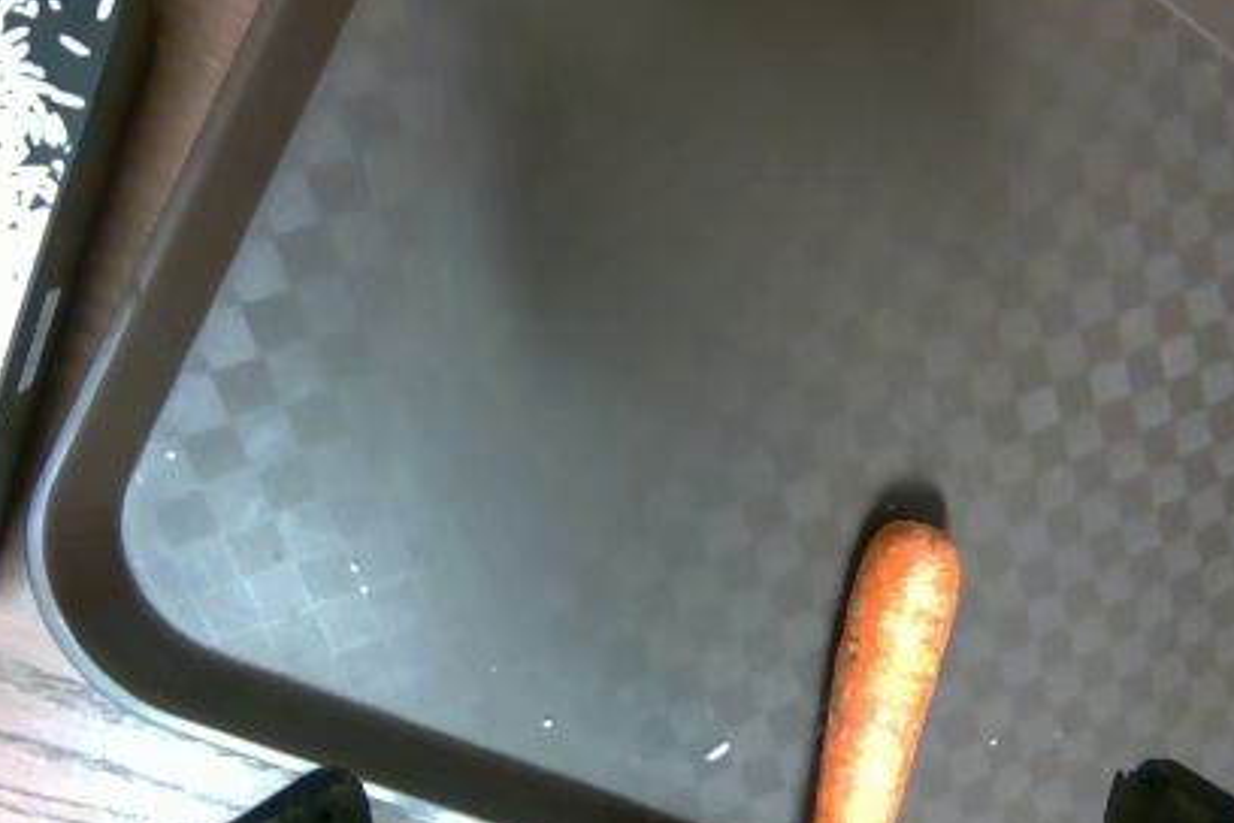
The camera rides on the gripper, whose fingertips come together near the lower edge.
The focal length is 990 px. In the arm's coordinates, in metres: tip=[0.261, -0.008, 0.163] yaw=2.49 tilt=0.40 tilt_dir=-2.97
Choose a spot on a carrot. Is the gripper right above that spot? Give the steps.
Carrot: at (902, 600)
Spot straight below the gripper: (560, 489)
Gap right in the image ≈ 0.088 m
Gap up in the image ≈ -0.030 m
Image right, in the arm's axes = (cos(yaw), sin(yaw)) = (cos(2.49), sin(2.49)) = (-0.795, 0.606)
Image up, in the arm's axes = (-sin(yaw), cos(yaw)) = (-0.606, -0.795)
Move = gap right × image right + gap up × image up = 0.088 × (-0.795, 0.606) + (-0.030) × (-0.606, -0.795) = (-0.052, 0.077) m
New position = tip + move = (0.261, -0.008) + (-0.052, 0.077) = (0.209, 0.069) m
Length of the move = √((-0.052)² + 0.077²) = 0.093 m
Lined up (within 0.02 m)? 0.093 ≥ 0.02, so no
